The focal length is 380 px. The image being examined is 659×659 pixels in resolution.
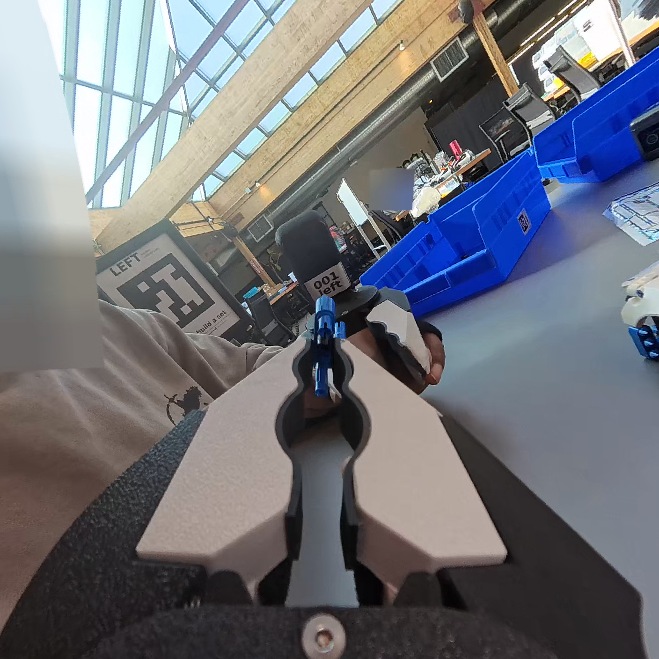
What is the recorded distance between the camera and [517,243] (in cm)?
54.5

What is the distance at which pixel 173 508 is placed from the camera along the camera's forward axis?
0.07 metres

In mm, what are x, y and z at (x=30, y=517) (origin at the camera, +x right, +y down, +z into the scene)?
(-195, 124, 230)

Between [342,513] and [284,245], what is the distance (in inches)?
10.87

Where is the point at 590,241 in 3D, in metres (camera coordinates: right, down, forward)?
(0.290, -0.092, 0.438)

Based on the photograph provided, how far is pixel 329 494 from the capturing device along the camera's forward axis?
311 mm

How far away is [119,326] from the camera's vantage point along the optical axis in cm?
41.7

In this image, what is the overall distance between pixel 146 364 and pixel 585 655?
1.434 feet

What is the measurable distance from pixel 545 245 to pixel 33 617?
0.59 m

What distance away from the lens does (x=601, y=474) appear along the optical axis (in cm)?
17.6

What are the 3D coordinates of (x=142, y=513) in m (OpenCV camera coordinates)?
(-0.035, 0.035, 0.065)

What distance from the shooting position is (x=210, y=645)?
4.4 centimetres

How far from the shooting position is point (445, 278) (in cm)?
52.2

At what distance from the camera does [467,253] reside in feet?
2.57

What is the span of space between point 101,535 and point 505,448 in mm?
231

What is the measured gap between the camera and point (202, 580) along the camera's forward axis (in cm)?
5.6
